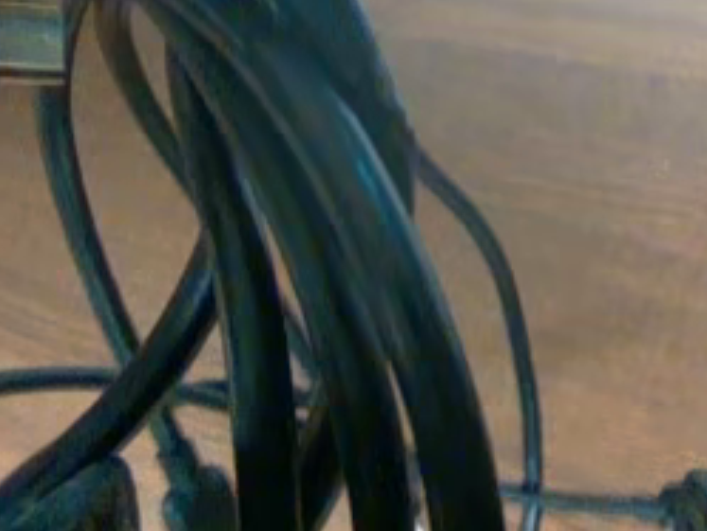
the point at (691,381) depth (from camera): 40.6 centimetres
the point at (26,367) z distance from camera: 55.8 centimetres
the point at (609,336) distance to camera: 43.2 centimetres
